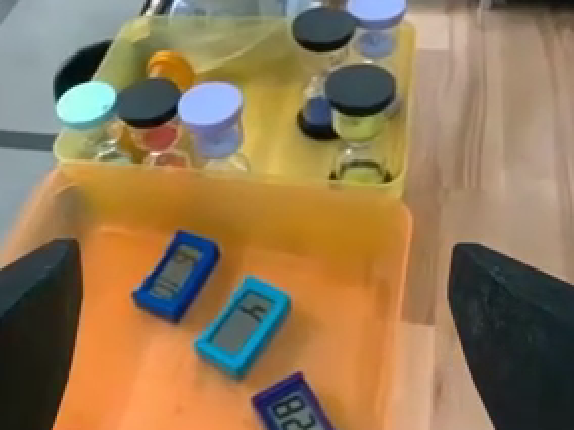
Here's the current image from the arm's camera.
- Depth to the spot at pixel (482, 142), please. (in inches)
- I'd say 20.9 in.
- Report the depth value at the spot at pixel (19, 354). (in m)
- About 0.078 m.
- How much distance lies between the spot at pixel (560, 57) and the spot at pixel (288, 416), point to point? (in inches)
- I'd say 15.9 in.
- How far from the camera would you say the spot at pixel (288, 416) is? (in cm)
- The camera is 38.3 cm from the spot at pixel (288, 416).
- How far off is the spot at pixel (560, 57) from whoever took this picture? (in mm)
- Close to 590 mm.
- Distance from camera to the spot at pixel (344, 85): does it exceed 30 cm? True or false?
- True.
